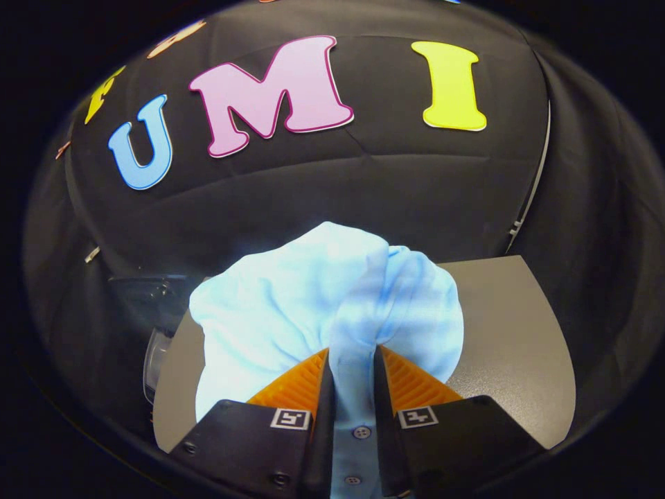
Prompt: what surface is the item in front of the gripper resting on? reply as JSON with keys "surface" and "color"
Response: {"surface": "flat panel or tabletop", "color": "grey-brown"}

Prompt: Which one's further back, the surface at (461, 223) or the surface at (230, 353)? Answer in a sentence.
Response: Of the surface at (461, 223) and the surface at (230, 353), the one with the larger depth is the surface at (461, 223).

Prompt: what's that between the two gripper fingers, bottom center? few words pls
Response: Light blue buttoned fabric

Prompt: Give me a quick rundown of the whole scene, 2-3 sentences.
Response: A wide-angle gripper camera looks at a bunched-up light blue cloth with buttons on a grey-brown surface. Two black gripper fingers with orange ribbed parts and square markers reach in from the bottom. Behind it is a black fabric backdrop with large colorful letters on it, including a blue U, a pink M and a yellow I.

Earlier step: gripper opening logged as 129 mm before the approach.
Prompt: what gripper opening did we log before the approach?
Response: The logged gripper opening was 129 mm.

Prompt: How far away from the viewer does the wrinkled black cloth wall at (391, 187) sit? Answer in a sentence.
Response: The distance between the camera and the wrinkled black cloth wall at (391, 187) comes out to 500 mm.

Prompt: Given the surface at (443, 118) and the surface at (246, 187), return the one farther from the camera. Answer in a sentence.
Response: Depth comparison of the surface at (443, 118) and the surface at (246, 187): the farther is the surface at (246, 187).

